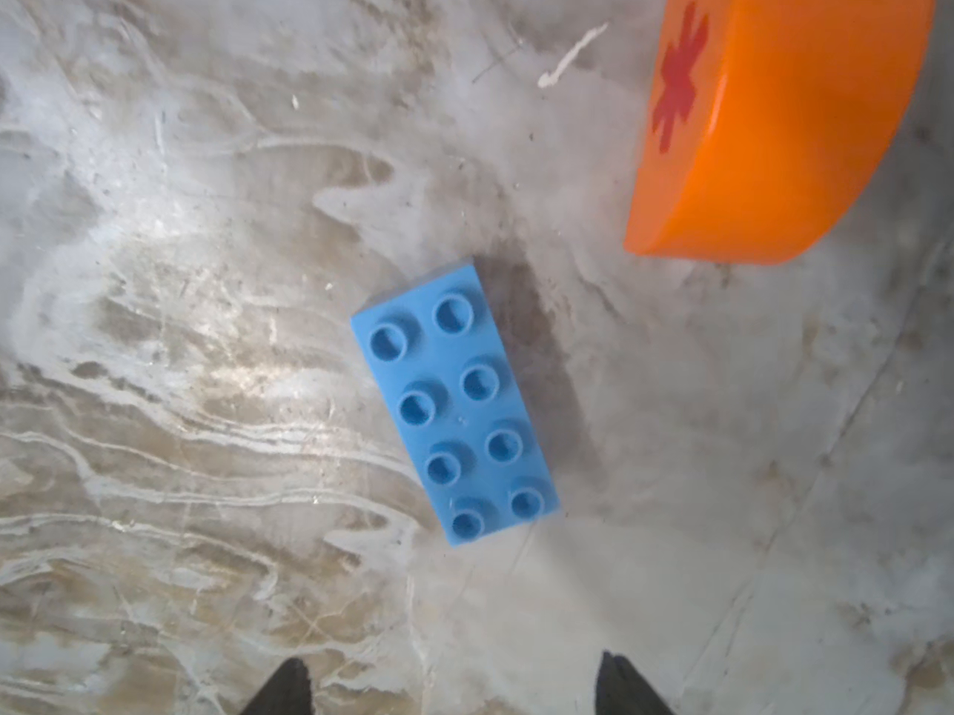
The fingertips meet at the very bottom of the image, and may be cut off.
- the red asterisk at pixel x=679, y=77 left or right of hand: right
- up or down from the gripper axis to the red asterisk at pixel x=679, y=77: up
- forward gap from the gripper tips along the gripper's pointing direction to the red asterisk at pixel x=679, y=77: 53mm
